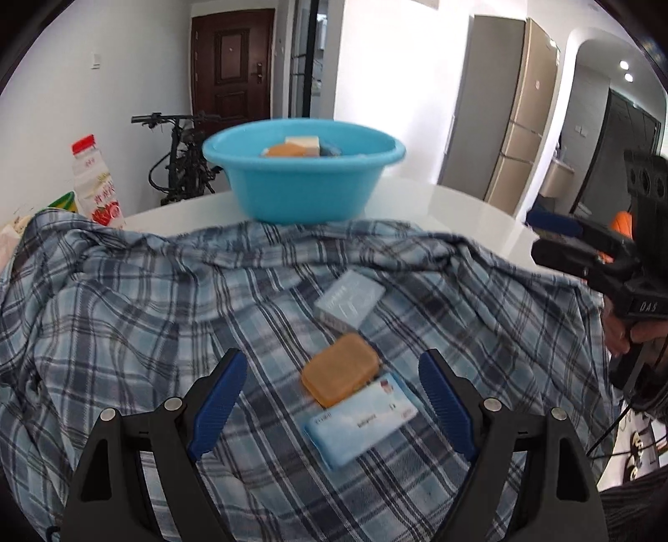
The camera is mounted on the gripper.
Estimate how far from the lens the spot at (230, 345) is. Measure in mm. 214 mm
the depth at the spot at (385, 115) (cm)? 137.0 cm
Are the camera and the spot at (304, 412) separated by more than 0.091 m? yes
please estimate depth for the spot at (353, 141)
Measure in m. 0.431 m
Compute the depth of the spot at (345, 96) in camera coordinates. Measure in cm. 121.0 cm
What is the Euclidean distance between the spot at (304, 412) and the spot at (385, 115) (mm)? 1708 mm
